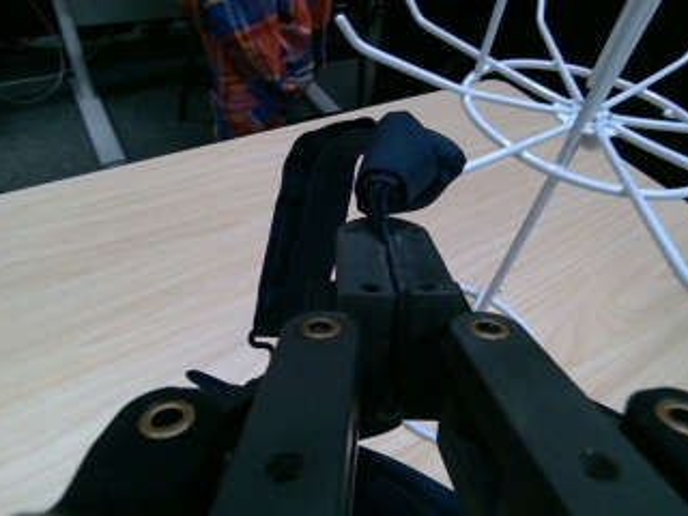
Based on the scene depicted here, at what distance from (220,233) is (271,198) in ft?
0.207

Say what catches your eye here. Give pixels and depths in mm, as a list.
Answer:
- dark navy fabric strap [321,216]: 146 mm

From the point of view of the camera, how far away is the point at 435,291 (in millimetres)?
85

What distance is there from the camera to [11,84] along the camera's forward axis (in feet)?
5.324

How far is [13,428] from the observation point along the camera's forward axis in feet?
0.892

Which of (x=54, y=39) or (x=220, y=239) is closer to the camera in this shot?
(x=220, y=239)

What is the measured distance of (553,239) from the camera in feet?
1.465

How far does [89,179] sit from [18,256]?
3.88 inches

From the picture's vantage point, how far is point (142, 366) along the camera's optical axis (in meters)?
0.308

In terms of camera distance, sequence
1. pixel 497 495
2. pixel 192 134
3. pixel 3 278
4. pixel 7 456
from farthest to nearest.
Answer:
pixel 192 134 → pixel 3 278 → pixel 7 456 → pixel 497 495

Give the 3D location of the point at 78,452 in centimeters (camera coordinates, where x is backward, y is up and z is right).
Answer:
(-26.8, -11.2, -15.3)

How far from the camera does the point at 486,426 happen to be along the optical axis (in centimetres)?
6.4

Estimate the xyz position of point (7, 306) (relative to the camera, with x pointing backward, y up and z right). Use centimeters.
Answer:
(-32.5, -3.4, -23.6)

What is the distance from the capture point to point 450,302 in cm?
8.5

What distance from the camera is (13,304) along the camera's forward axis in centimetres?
32.7

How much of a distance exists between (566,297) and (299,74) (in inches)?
30.93

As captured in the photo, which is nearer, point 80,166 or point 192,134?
point 80,166

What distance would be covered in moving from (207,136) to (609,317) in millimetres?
1394
